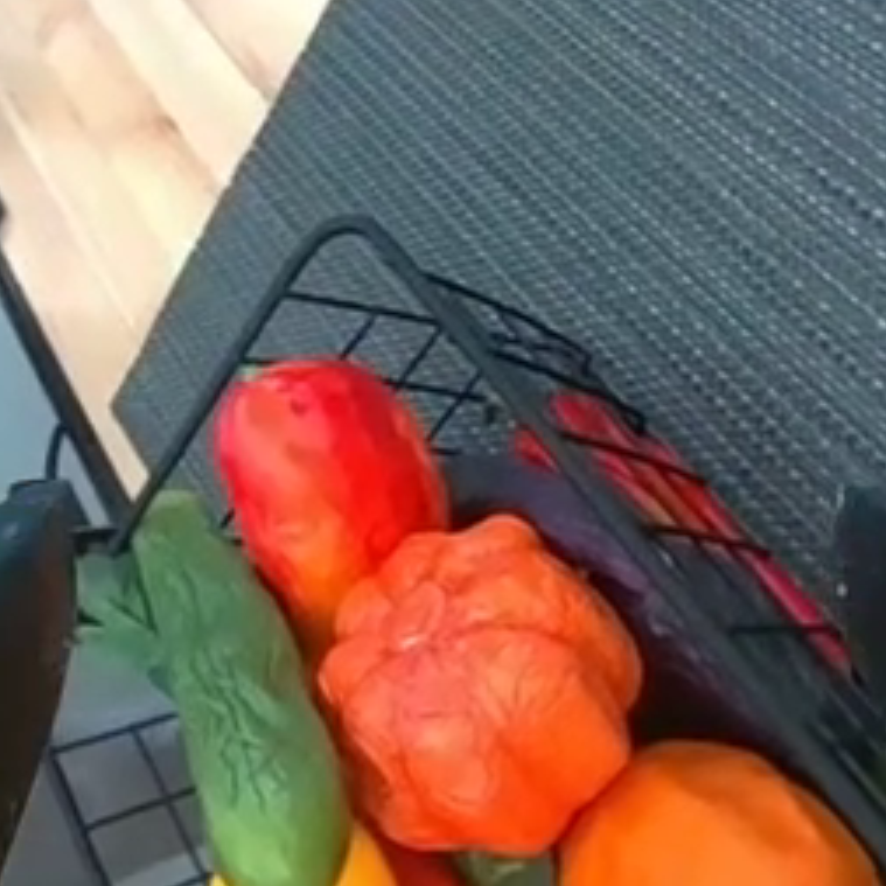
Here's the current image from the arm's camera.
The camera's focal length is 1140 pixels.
In the camera view, does sliding the orange pumpkin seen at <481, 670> away from the red pepper seen at <330, 478> mean moving it right or left? Answer: right
If a scanner read this picture from top to bottom, which of the red pepper seen at <330, 478> or the green cucumber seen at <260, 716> would get scanned first? Answer: the red pepper
If the image were rotated 90 degrees clockwise, would the green cucumber be above or below the orange pumpkin? Answer: above
Suppose the image is a map with north at the bottom. Is the green cucumber north of the red pepper seen at <330, 478>? Answer: yes
